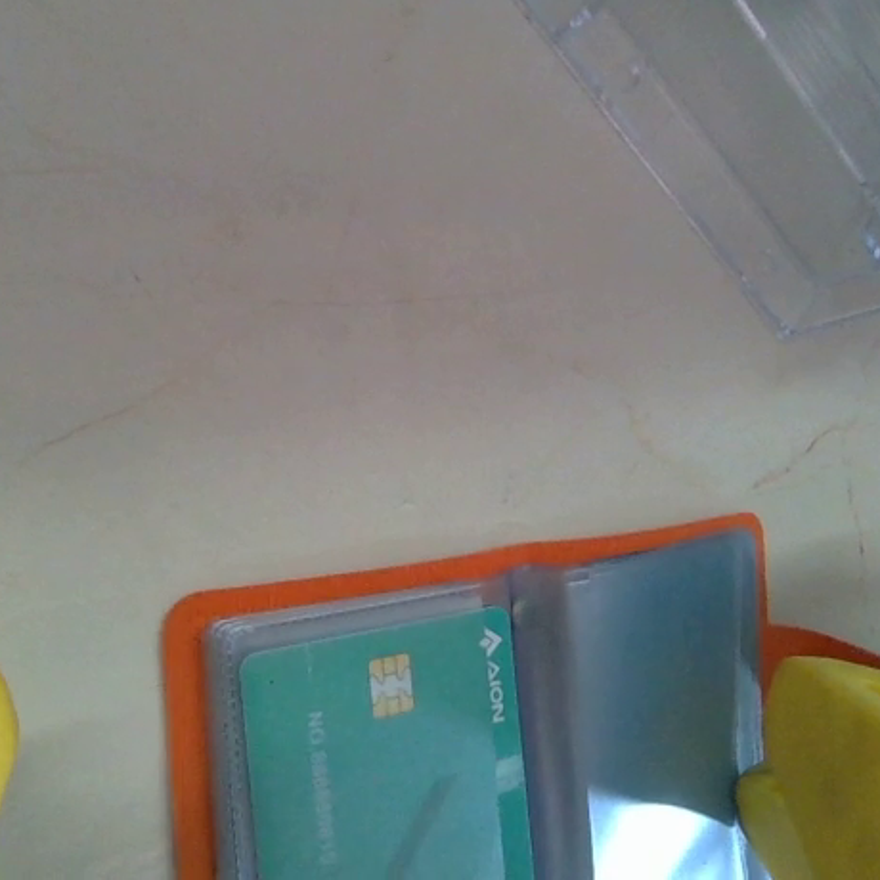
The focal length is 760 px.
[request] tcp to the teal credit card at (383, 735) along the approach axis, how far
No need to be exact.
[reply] About 0.03 meters.
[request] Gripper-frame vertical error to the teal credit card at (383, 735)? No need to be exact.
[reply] 0.04 meters down.
